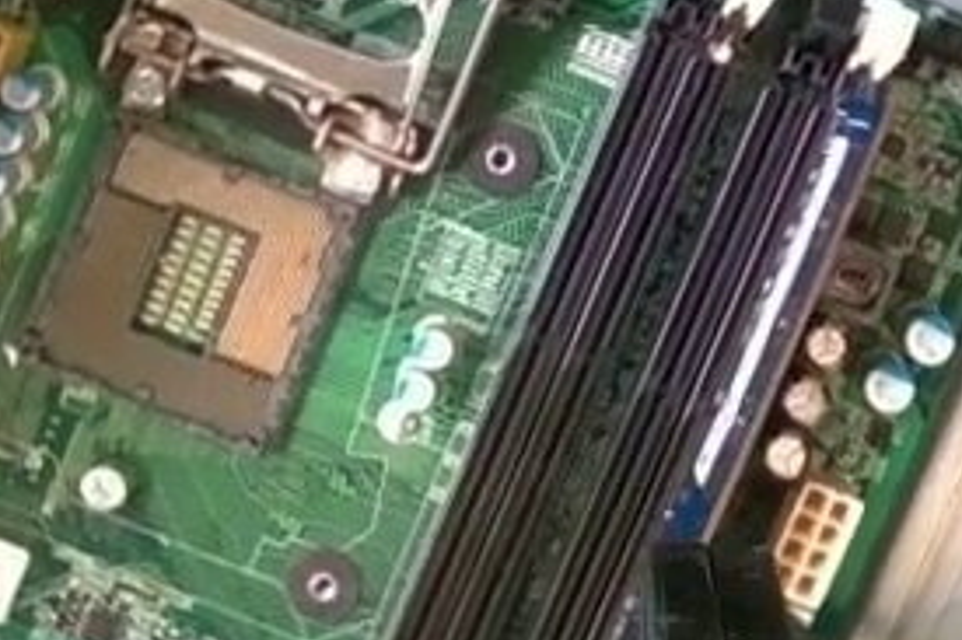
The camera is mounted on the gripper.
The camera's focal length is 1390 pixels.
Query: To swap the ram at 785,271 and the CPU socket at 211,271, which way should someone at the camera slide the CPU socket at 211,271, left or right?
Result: right
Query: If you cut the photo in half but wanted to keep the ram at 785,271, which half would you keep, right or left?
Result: right
